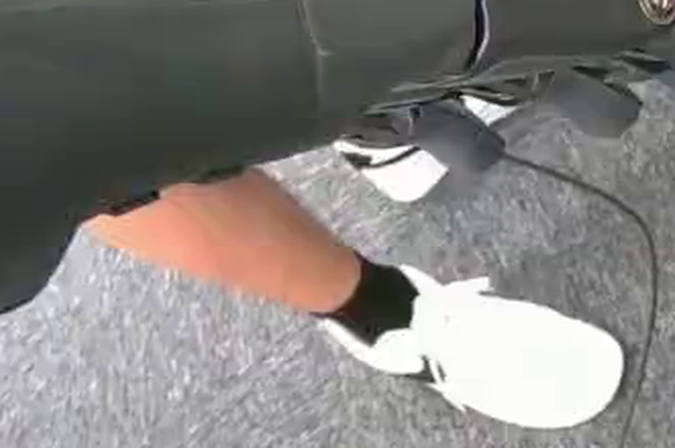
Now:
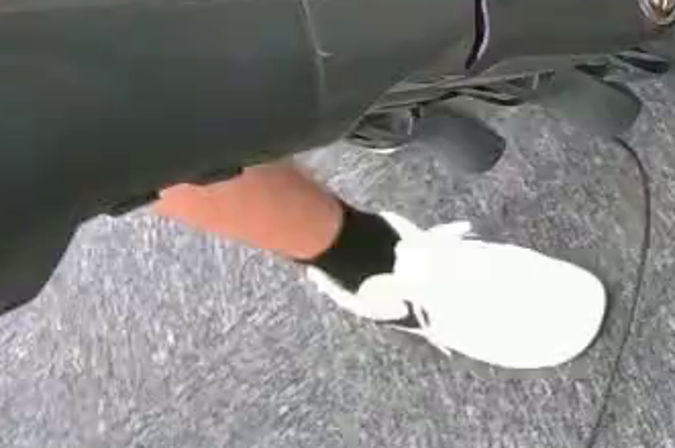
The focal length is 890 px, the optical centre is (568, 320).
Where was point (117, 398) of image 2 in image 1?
[131, 435]
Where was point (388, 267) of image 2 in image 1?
[405, 322]
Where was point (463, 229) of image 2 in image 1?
[482, 284]
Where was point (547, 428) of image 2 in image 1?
out of view
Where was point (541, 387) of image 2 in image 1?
out of view
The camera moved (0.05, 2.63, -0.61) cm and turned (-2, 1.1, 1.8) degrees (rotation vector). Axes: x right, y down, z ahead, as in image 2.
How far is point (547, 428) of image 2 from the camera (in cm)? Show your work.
Match in image 1: out of view, so can't triangulate
Depth ~ 75.9 cm
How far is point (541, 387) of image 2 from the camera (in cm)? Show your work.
Match in image 1: out of view, so can't triangulate
Depth ~ 77.6 cm
